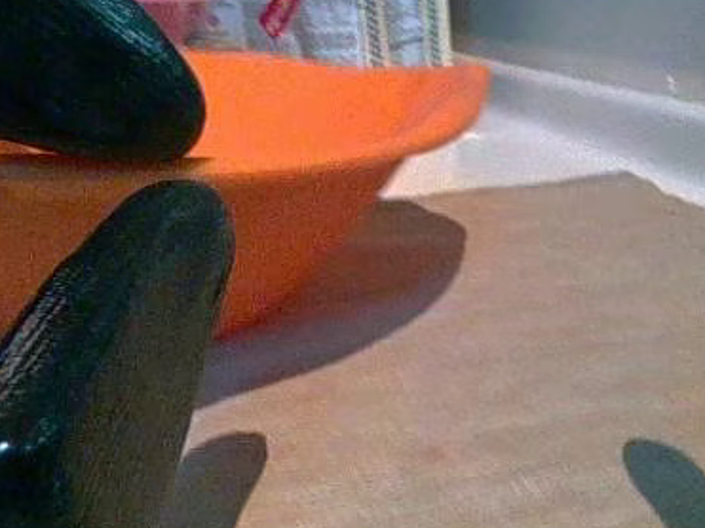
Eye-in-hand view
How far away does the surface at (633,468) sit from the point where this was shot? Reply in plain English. The depth is 0.143 m.
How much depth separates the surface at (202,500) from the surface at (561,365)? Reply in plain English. That's about 0.037 m.
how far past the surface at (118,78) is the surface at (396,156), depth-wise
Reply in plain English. Roughly 0.038 m.
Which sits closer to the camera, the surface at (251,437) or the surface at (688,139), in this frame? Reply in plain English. The surface at (251,437).
